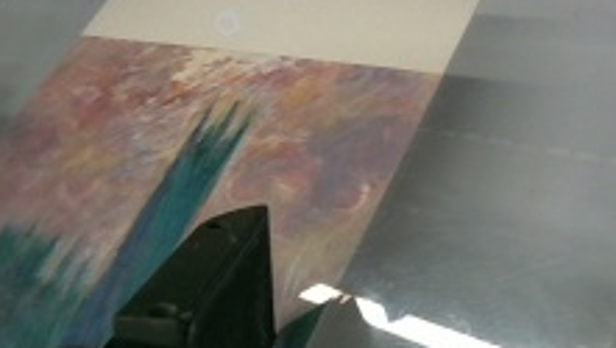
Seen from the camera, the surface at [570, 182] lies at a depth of 12.8 cm.
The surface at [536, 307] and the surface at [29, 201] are 12.9 cm apart.
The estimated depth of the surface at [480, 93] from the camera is 15.0 cm.
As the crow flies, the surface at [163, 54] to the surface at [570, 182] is 11.5 cm.
